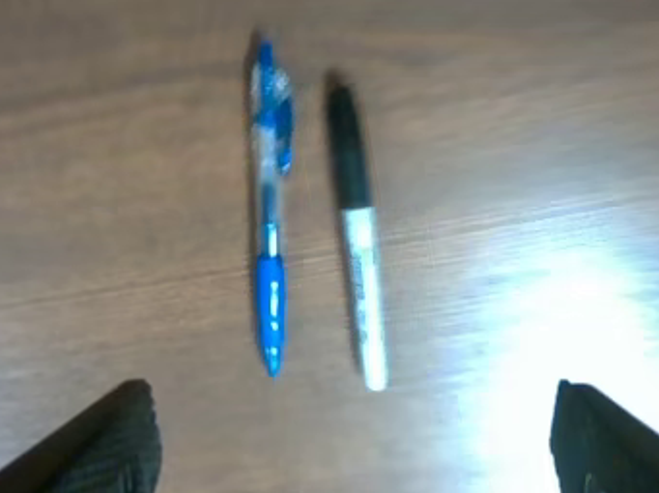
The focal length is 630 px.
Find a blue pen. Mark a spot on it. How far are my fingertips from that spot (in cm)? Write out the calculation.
Where the fingertips would meet: at (358, 412), depth ≈ 9.5 cm
Blue pen: at (269, 80), depth ≈ 25.3 cm
Forward = object depth − fingertip depth = 25.3 − 9.5 = 15.8 cm
Right of the fingertips ≈ -3.6 cm
Down from the fingertips ≈ -7.6 cm
Distance = √(forward² + right² + down²) = √(15.8² + (-3.6)² + (-7.6)²) = 17.9 cm
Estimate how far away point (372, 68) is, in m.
0.261
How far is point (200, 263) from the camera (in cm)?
27.1
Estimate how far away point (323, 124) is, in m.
0.264
